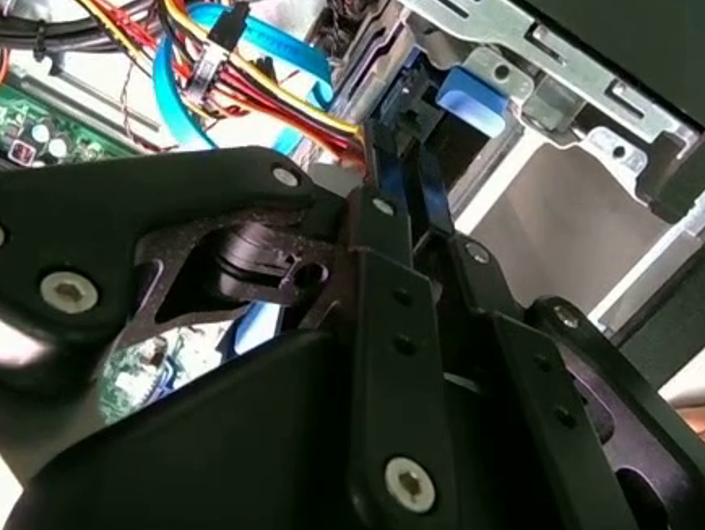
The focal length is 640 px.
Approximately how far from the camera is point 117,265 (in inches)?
2.99

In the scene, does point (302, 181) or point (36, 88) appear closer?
point (302, 181)

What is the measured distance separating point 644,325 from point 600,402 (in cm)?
5.8

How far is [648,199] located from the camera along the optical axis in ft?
0.50

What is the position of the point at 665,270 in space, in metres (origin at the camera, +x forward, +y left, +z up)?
(0.158, -0.077, -0.001)

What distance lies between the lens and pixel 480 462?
0.08 meters

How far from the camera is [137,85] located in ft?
0.97

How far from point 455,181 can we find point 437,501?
4.30 inches

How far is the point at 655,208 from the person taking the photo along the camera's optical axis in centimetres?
15.1

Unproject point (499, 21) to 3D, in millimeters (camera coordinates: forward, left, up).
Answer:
(128, -30, 50)

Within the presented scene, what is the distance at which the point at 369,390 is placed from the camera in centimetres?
7.4

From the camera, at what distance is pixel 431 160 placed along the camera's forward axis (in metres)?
0.15

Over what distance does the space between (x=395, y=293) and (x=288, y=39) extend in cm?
11.6

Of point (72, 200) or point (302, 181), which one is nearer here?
point (72, 200)

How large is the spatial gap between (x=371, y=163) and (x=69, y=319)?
8.8 cm

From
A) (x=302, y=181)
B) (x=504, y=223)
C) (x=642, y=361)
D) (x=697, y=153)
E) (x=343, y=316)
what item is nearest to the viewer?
(x=343, y=316)

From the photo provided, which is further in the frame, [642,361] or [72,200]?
[642,361]

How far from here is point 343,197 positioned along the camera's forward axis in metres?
0.13

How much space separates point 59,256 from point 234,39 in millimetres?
93

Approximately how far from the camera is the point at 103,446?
63 mm

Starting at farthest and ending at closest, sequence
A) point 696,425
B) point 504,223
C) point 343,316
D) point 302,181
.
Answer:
point 696,425 > point 504,223 > point 302,181 > point 343,316

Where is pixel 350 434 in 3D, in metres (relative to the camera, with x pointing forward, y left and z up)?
(0.069, 0.000, -0.018)
